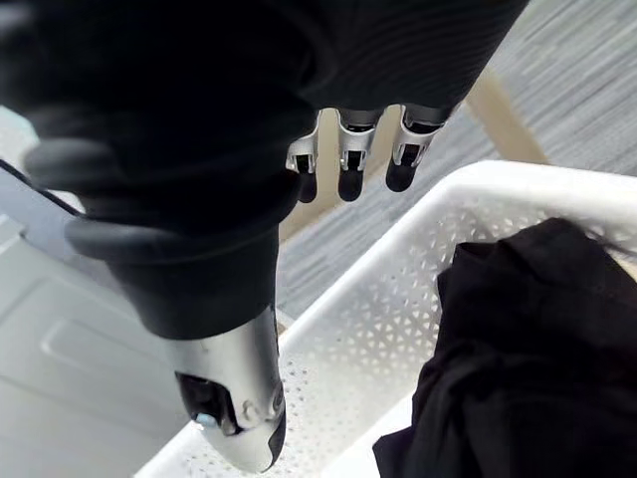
From the camera's viewpoint, the closer of the point at [584, 241] and the point at [239, 427] is the point at [239, 427].
The depth of the point at [419, 137] is 0.134 metres.
The point at [605, 400] and the point at [124, 142] sit about 0.156 metres from each other.
The distance between the lens and the point at [605, 400] is 0.102 metres.
In camera coordinates, the point at [392, 21] has a depth of 0.053 metres.
From where the picture was taken, the point at [57, 69] is about 0.038 metres away.
The depth of the point at [124, 142] is 0.044 metres.
